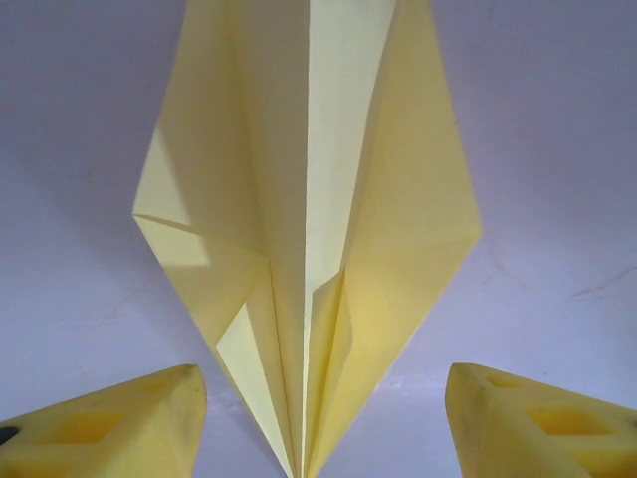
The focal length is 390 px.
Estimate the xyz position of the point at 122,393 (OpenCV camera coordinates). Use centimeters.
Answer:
(-3.8, 3.0, 7.6)

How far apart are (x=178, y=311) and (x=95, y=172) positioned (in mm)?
64

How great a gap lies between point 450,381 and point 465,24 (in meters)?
0.139

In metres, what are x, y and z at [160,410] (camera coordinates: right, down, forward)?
(-0.029, 0.032, 0.072)

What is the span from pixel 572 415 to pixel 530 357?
117 millimetres

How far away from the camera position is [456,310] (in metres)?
0.169

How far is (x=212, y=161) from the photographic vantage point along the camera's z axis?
13.4cm

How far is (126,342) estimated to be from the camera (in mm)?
161

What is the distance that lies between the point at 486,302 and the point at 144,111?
0.530ft

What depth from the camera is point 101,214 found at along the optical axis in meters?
0.155

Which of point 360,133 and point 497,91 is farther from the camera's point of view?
point 497,91

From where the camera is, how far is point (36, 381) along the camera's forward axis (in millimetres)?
160

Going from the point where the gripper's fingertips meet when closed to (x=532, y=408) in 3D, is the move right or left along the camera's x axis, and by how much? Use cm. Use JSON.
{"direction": "right", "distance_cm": 3.7}

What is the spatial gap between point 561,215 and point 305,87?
128 mm

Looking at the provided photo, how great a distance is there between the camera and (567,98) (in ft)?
0.534

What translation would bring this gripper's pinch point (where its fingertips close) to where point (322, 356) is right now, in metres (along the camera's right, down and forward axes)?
(0.000, 0.008, 0.048)

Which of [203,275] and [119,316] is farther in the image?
[119,316]

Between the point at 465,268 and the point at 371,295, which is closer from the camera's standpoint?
the point at 371,295

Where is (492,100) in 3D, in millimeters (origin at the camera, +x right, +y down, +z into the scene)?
(72, -57, 161)

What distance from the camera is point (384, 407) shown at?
17.1 cm

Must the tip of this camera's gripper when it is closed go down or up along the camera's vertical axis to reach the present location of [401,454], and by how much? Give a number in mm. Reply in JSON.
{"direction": "down", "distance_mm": 62}

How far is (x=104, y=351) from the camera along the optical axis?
16.0 cm

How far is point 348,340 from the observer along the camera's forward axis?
14.3 centimetres

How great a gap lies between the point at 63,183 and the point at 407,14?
5.83 inches

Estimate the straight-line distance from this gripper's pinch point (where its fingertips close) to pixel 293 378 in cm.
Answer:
5.2
